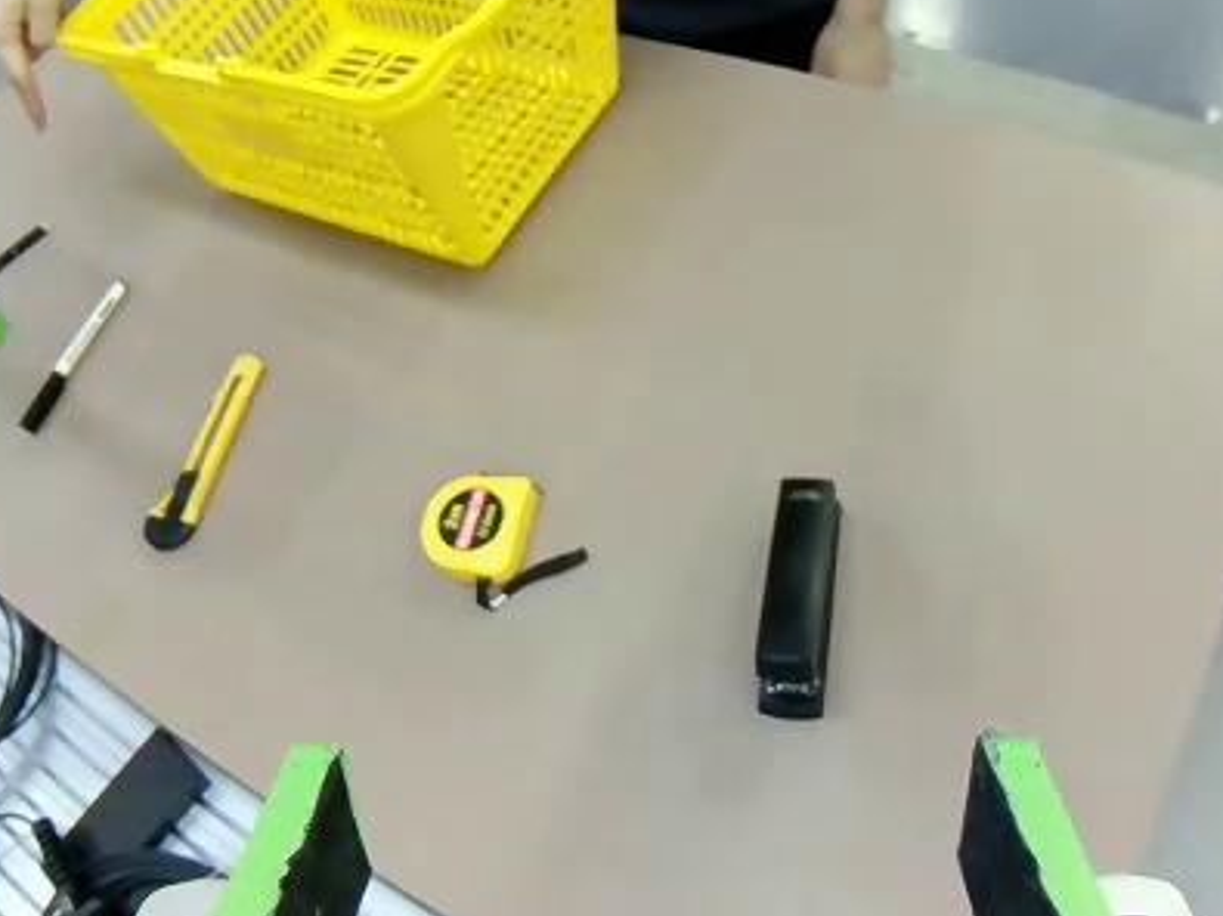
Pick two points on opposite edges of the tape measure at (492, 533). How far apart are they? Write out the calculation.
Real size ≈ 7.0 cm
Edges: (455, 482), (527, 582)
Size in the image = sqrt((527 - 455)^2 + (582 - 482)^2) = 123 px
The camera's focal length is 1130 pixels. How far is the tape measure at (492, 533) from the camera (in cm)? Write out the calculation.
Distance = focal length * real size / size in the image = 1130 * 7.0 / 123 = 64.3 cm
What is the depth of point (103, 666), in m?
0.63
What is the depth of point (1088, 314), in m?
0.63
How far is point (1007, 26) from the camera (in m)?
2.10
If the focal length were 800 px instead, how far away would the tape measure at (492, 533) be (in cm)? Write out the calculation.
Distance = focal length * real size / size in the image = 800 * 7.0 / 123 = 45.5 cm
